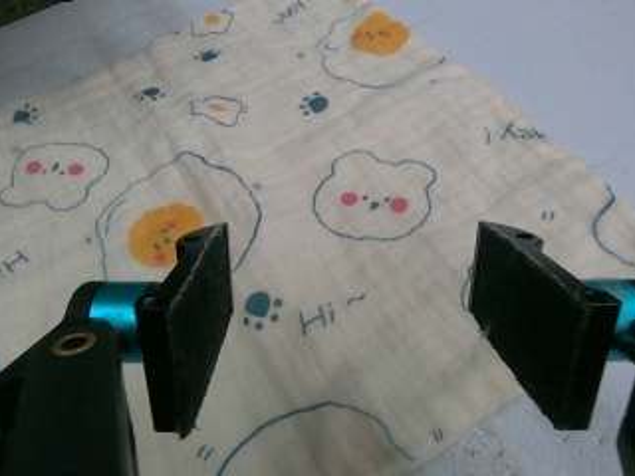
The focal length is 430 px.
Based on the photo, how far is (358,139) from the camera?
0.214 metres

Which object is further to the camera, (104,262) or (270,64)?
(270,64)

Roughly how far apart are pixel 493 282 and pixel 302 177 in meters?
0.124

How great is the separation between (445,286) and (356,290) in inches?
1.35

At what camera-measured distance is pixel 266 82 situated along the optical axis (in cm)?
24.7

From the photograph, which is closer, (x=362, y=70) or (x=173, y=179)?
(x=173, y=179)

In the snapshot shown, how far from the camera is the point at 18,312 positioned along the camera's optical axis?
0.183 m

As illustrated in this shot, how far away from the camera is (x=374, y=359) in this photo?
15.5cm

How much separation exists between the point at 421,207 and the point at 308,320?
0.229 feet

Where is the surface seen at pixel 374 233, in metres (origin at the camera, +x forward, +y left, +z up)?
(0.184, -0.024, 0.002)

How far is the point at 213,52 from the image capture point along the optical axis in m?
0.269

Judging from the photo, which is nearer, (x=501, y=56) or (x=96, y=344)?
(x=96, y=344)

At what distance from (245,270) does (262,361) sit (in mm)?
40

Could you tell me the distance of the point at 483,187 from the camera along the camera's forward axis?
191 millimetres

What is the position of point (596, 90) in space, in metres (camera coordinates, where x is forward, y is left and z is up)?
(0.213, -0.137, 0.073)

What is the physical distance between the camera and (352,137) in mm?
215

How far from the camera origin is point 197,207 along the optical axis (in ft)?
0.665
